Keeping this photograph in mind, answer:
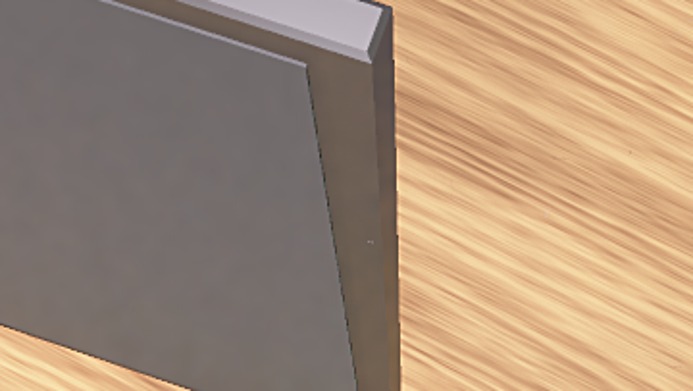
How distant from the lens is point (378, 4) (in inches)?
8.71

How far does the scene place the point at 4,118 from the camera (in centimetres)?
31.2

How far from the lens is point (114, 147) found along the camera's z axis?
0.304 meters

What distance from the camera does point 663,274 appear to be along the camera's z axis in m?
0.700
